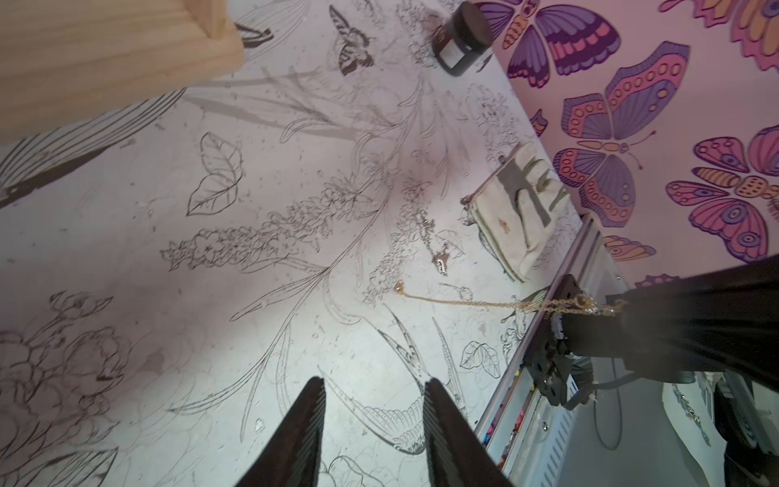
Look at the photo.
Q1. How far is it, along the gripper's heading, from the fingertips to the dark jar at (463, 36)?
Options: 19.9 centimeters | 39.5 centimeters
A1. 39.5 centimeters

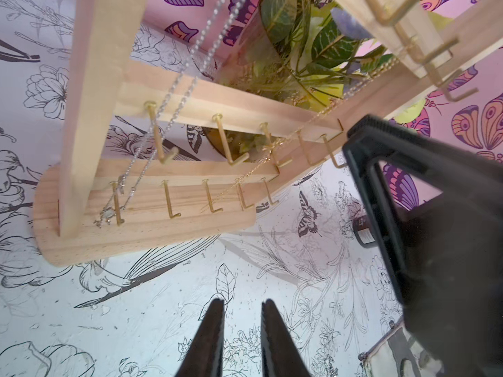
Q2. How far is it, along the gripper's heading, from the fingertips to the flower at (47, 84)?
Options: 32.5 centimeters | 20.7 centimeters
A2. 20.7 centimeters

